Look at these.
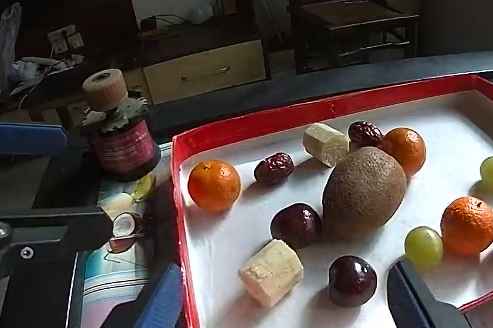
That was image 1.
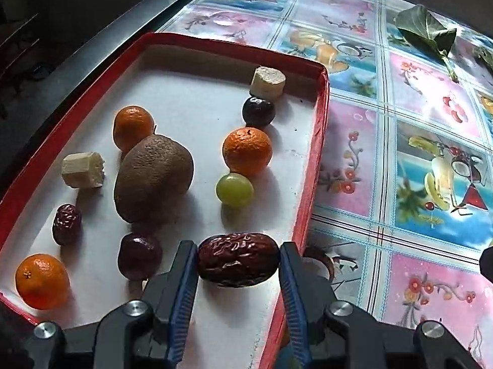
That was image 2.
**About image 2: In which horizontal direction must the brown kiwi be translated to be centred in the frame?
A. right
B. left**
A

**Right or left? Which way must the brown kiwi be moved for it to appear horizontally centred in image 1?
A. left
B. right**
A

